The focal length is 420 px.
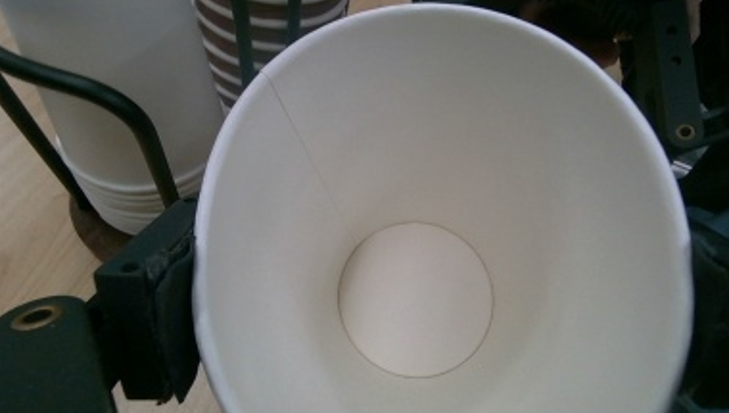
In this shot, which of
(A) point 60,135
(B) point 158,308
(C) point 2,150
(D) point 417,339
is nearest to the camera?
(B) point 158,308

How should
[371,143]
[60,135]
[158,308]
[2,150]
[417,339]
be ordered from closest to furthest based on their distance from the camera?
[158,308] → [371,143] → [417,339] → [60,135] → [2,150]

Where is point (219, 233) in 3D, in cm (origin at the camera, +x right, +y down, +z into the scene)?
(-2.6, 0.5, 7.5)

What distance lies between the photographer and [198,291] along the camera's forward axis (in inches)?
2.70

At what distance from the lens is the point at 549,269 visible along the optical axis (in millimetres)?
94

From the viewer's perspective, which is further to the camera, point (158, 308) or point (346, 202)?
point (346, 202)

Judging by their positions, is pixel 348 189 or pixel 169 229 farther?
pixel 348 189

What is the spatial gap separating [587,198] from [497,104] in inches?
1.05

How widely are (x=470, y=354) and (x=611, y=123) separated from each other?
0.076 metres

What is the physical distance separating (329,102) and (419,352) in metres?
0.078

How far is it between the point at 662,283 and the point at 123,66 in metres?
0.159

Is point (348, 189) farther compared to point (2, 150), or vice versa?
point (2, 150)

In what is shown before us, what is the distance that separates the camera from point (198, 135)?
0.181 m

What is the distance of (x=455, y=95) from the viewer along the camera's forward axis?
9.1cm

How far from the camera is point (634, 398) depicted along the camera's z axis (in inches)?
2.54

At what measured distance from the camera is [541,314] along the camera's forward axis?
9.4 centimetres

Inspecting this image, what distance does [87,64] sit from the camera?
0.133m

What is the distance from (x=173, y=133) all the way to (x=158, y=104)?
1.6cm

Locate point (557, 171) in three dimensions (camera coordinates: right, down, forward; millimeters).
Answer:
(41, -7, 87)

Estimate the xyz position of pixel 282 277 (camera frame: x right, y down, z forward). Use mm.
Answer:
(-19, 16, 96)

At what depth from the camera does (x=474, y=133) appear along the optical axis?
3.82 inches

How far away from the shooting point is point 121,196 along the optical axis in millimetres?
183

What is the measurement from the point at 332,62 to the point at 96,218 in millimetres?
192
